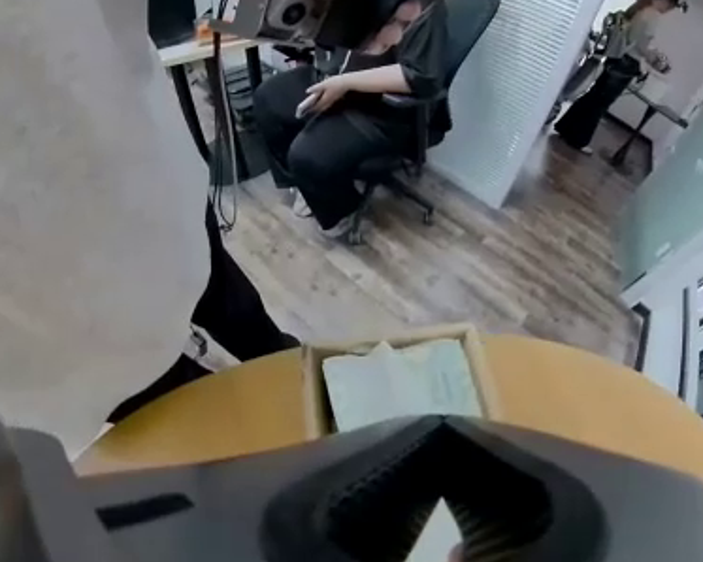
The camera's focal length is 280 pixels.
[INFO] the seated person depth value: 0.80 m
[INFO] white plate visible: no
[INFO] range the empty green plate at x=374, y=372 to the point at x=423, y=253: empty green plate not found
